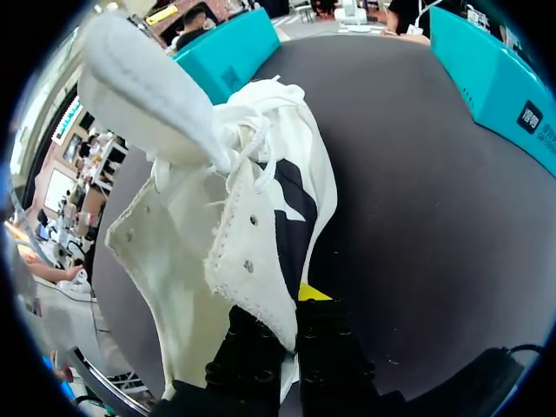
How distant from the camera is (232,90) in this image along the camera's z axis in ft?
0.888

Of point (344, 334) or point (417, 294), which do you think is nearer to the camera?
point (344, 334)

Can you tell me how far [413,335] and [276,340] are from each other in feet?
0.441

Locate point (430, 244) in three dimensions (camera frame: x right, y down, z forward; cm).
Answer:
(12.5, 2.8, 12.7)

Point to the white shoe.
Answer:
[226,226]

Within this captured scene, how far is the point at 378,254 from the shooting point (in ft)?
0.465

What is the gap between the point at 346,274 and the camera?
0.146 meters

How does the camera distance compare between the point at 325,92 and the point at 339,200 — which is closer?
the point at 339,200

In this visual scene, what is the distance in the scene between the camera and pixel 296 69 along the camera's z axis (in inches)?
10.55

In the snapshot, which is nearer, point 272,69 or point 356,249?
point 356,249

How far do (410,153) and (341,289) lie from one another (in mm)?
156

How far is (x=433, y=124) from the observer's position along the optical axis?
0.514 feet

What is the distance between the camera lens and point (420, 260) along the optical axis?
0.416 feet

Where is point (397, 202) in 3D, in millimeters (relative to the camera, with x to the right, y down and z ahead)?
(99, -10, 149)

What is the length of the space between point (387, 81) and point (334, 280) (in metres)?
0.291

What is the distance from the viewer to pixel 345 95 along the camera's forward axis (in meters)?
0.210

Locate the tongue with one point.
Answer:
(147,86)

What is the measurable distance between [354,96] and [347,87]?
28 millimetres

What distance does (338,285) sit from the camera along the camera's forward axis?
14.5 cm
